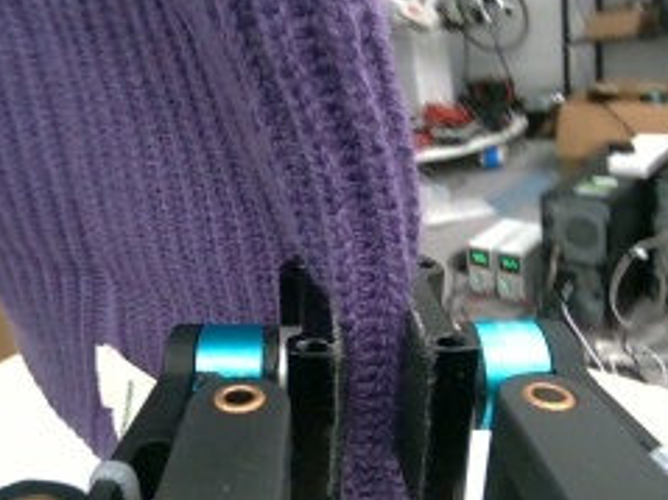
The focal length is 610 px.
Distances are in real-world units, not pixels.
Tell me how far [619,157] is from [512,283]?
0.42 metres

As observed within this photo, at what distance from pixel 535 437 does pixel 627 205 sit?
1.54 metres

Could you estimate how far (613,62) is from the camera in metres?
2.92

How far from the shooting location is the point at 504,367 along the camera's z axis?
3.19 inches

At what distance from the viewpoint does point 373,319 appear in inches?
3.46

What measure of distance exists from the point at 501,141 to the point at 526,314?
1.32 m

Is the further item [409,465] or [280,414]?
[409,465]

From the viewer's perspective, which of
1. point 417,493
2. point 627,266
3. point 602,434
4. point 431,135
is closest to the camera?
point 602,434

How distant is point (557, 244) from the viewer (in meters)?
1.52

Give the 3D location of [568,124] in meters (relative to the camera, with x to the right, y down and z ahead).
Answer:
(0.920, -0.493, 2.479)

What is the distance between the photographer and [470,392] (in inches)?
3.15

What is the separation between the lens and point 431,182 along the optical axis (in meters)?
2.80

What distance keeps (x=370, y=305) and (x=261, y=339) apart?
0.054 ft

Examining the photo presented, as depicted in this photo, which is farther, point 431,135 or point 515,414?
point 431,135

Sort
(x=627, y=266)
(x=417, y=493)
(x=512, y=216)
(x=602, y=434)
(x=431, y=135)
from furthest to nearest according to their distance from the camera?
(x=431, y=135), (x=512, y=216), (x=627, y=266), (x=417, y=493), (x=602, y=434)

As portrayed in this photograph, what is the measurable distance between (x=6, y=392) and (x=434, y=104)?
9.059ft

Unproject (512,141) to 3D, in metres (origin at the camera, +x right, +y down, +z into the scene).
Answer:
(0.895, -0.547, 3.153)

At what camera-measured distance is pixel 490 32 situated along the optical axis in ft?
10.52

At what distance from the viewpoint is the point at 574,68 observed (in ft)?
9.81

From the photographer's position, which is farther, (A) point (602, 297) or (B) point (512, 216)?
(B) point (512, 216)

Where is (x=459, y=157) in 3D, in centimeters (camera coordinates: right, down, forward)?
(59.8, -44.0, 298.8)

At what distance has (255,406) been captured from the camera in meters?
0.07

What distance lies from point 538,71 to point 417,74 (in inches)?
25.10
